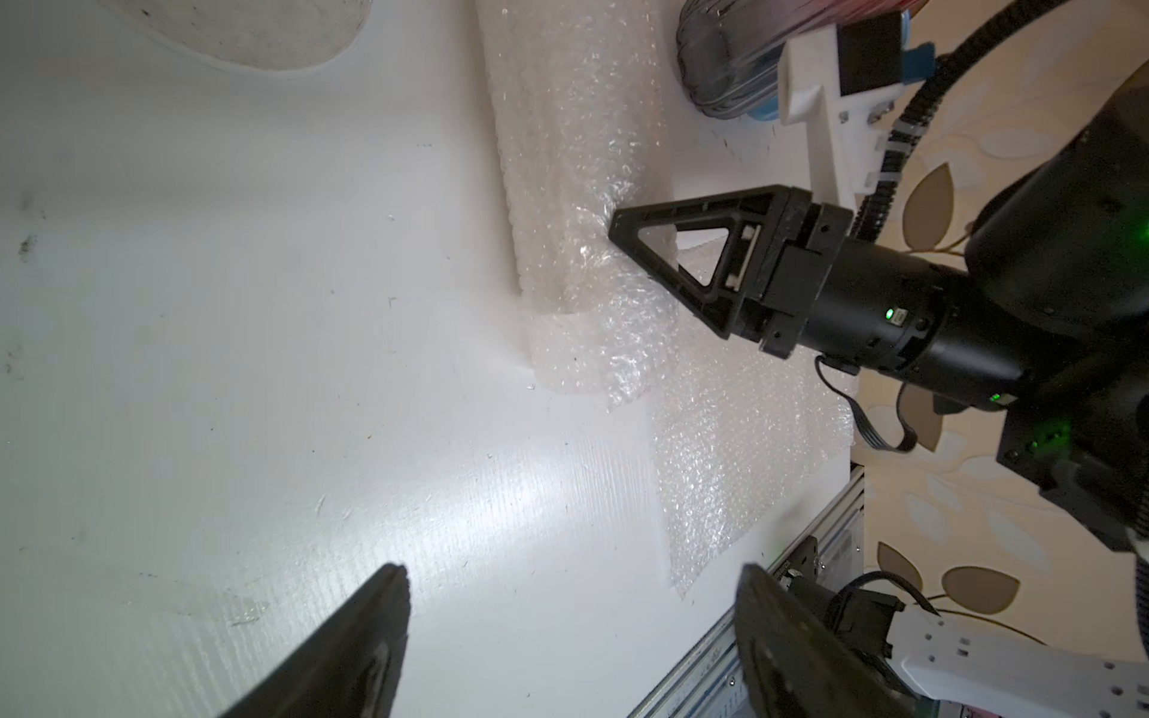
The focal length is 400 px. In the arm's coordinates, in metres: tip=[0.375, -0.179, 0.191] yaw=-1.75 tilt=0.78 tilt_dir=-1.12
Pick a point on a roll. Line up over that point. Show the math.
Roll: at (573, 157)
Spot straight below the gripper: (386, 441)
Gap right in the image ≈ 0.082 m
Gap up in the image ≈ 0.147 m
Image right, in the arm's axes = (cos(yaw), sin(yaw)) = (cos(-1.75), sin(-1.75)) = (-0.178, -0.984)
Image up, in the arm's axes = (-sin(yaw), cos(yaw)) = (0.984, -0.178)
Move = gap right * image right + gap up * image up = 0.082 * (-0.178, -0.984) + 0.147 * (0.984, -0.178) = (0.130, -0.107) m
New position = tip + move = (0.375, -0.179) + (0.130, -0.107) = (0.505, -0.286) m
Length of the move = sqrt(0.130^2 + (-0.107)^2) = 0.168 m
Already lined up (within 0.02 m)? 0.168 >= 0.02, so no
